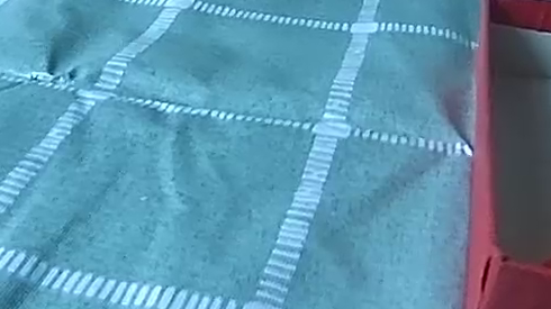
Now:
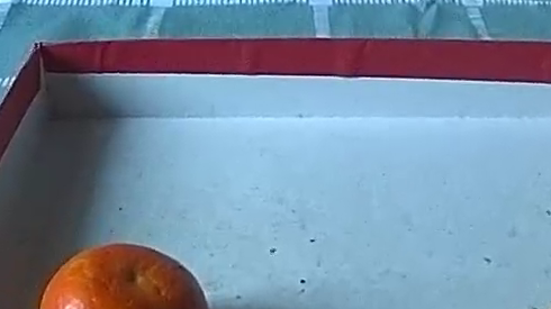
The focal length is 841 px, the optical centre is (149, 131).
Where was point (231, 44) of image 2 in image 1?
out of view
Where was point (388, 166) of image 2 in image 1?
out of view
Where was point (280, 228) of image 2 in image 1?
out of view
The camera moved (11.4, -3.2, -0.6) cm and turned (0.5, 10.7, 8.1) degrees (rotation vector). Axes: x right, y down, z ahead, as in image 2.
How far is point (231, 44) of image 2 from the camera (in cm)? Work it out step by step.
Same point in image 1: out of view, so can't triangulate
Depth by eye ≈ 34.1 cm
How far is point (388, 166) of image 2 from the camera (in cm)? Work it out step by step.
Same point in image 1: out of view, so can't triangulate
Depth by eye ≈ 30.9 cm
